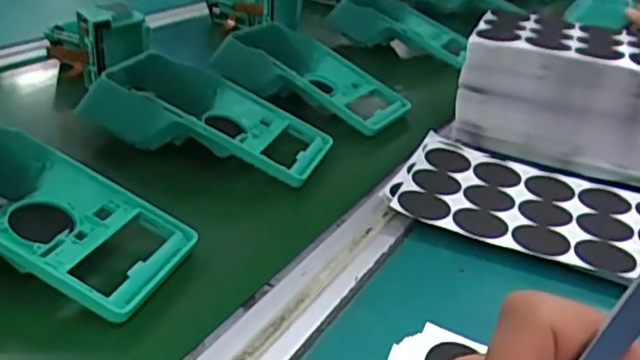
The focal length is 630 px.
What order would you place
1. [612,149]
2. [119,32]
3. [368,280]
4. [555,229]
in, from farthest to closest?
[119,32], [612,149], [555,229], [368,280]

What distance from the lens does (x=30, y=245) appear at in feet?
1.090

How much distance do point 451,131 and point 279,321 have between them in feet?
0.970

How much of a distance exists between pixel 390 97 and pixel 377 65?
235 millimetres

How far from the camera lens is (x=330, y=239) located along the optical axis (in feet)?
1.285

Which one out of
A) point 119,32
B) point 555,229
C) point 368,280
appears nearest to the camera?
point 368,280

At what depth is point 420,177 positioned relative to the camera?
1.469ft

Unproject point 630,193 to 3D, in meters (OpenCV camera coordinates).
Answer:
(0.225, 0.010, 0.454)

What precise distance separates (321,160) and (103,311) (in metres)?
0.234

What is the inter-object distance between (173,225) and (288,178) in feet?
0.341

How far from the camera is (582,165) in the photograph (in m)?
0.487

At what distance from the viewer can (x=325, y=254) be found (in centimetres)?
37.2

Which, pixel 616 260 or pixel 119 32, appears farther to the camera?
pixel 119 32

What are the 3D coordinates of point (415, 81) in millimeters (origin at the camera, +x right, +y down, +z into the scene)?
(128, -132, 842)

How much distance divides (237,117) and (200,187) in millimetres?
81

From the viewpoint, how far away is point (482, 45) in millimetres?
479

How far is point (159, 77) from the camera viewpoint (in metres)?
0.508

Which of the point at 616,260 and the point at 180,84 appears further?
the point at 180,84

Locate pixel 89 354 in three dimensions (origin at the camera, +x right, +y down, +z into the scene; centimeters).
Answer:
(-11.0, 8.4, 30.0)

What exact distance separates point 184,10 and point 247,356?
606 mm

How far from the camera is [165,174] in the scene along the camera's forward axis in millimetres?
458

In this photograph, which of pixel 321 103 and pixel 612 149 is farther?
pixel 321 103

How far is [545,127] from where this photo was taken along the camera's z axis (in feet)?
1.607
